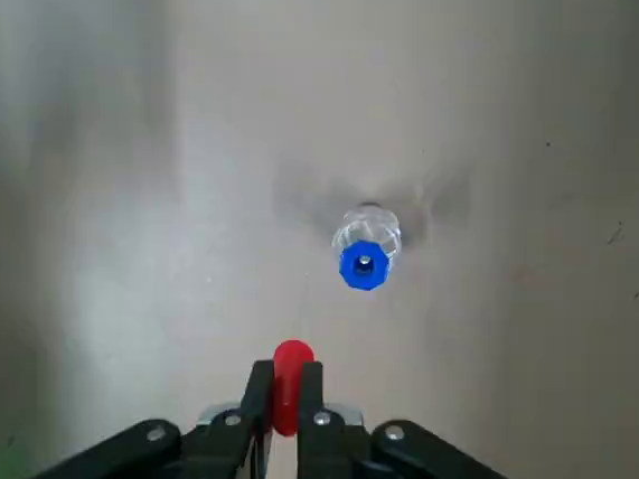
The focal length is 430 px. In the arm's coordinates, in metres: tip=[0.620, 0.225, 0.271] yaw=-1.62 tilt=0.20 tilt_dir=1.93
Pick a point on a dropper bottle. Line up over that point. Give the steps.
Dropper bottle: pixel (365, 247)
Spot straight below the gripper: (342, 265)
Gap right in the image ≈ 0.015 m
Gap up in the image ≈ 0.013 m
Image right, in the arm's axes = (cos(yaw), sin(yaw)) = (cos(-1.62), sin(-1.62)) = (-0.049, -0.999)
Image up, in the arm's axes = (-sin(yaw), cos(yaw)) = (0.999, -0.049)
Move = gap right × image right + gap up × image up = 0.015 × (-0.049, -0.999) + 0.013 × (0.999, -0.049) = (0.012, -0.016) m
New position = tip + move = (0.620, 0.225) + (0.012, -0.016) = (0.632, 0.209) m
Distance to move = √(0.012² + (-0.016)²) = 0.02000 m
Lined up already (within 0.02 m)? 0.02000 ≥ 0.02, so no
